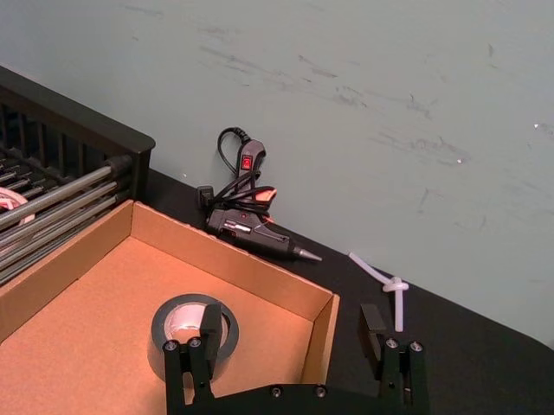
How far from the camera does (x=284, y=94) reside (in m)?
0.329

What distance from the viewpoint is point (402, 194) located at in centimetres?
34.1

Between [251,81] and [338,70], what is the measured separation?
0.085m

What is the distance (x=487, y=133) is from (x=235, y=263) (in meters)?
0.247

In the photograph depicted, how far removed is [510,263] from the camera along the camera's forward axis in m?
0.343

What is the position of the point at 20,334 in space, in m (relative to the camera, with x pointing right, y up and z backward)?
(-0.168, -0.079, -0.219)

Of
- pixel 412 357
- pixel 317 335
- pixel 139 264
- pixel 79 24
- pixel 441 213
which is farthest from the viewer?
pixel 79 24

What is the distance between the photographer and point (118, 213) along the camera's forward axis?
0.282 m

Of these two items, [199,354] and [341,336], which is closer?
[199,354]

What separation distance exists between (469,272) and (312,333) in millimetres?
194

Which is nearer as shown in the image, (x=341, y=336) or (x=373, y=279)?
(x=341, y=336)

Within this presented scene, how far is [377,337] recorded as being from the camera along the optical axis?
0.162m

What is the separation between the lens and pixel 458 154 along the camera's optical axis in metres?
0.308

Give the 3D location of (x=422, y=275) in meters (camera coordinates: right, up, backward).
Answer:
(0.161, -0.070, -0.380)

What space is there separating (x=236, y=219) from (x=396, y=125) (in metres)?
0.175

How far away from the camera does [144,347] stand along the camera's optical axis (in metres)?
0.237

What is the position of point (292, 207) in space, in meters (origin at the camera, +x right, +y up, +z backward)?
(0.015, 0.005, -0.387)

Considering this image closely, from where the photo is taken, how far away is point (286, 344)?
275mm

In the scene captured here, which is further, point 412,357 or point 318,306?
point 318,306

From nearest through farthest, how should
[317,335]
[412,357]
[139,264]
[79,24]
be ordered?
1. [412,357]
2. [317,335]
3. [139,264]
4. [79,24]

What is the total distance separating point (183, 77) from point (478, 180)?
0.308m

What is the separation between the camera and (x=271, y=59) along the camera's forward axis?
318 mm

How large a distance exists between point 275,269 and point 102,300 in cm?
13.6
